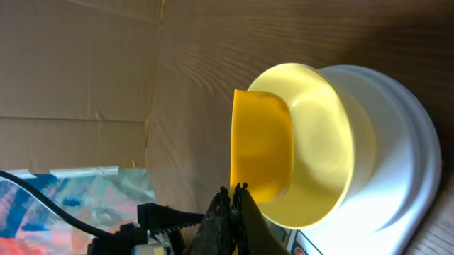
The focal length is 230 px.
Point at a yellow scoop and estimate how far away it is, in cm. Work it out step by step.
Position in the image: (262, 127)
Edges: (261, 201), (263, 92)
Size in the image = √((263 - 261)² + (201 - 92)²) = 109 px
Physical size ≈ 5.4 cm
Distance = focal length × physical size / size in the image = 230 × 5.4 / 109 = 11.4 cm
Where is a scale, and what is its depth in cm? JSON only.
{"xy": [371, 226], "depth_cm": 16.0}
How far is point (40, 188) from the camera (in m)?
0.853
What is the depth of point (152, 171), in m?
0.863
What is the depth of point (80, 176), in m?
0.905
